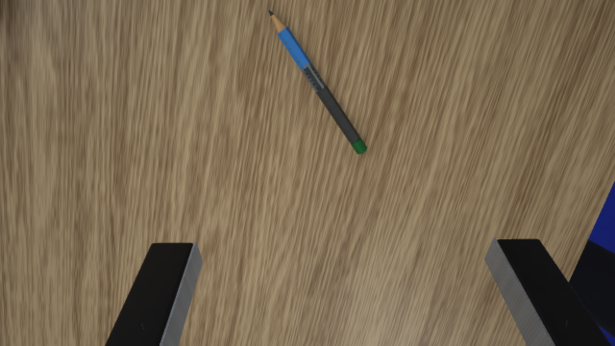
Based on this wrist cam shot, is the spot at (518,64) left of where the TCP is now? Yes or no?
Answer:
no
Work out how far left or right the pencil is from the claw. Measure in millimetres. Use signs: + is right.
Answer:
-6
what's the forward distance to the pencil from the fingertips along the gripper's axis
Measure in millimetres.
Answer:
109
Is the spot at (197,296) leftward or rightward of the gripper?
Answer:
left
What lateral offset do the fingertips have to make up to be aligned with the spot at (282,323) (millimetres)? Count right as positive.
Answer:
-29
